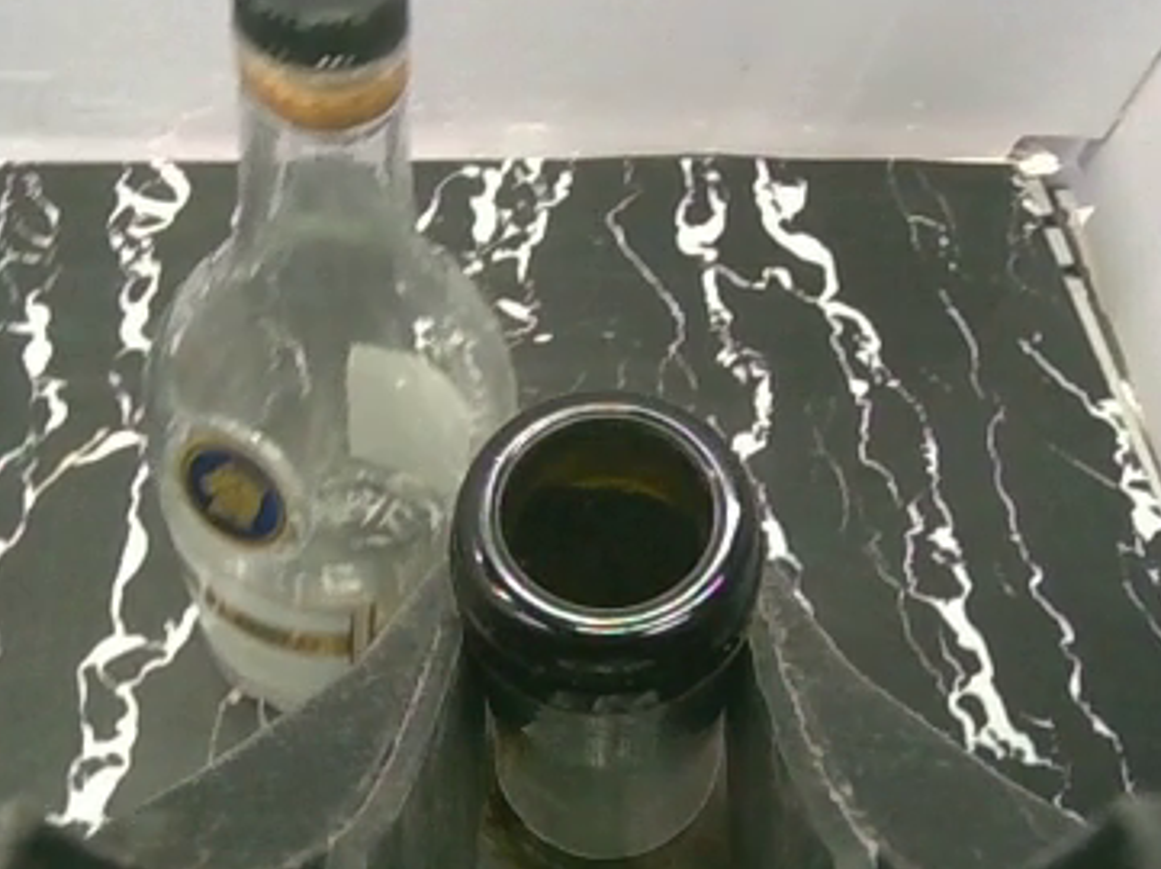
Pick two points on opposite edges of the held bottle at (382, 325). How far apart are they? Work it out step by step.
True size ~ 7.3 cm
Endpoints: (183, 286), (505, 349)
Size in the image = sqrt((505 - 183)**2 + (349 - 286)**2) = 328 px
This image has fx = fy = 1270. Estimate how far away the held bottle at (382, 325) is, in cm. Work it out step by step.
Distance from the camera = focal length * true size / size in the image = 1270 * 7.3 / 328 = 28.3 cm
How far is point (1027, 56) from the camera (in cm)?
54.5
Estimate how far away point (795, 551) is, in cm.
45.4
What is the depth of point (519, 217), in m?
0.51
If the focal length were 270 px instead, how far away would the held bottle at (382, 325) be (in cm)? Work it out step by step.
Distance from the camera = focal length * true size / size in the image = 270 * 7.3 / 328 = 6.0 cm
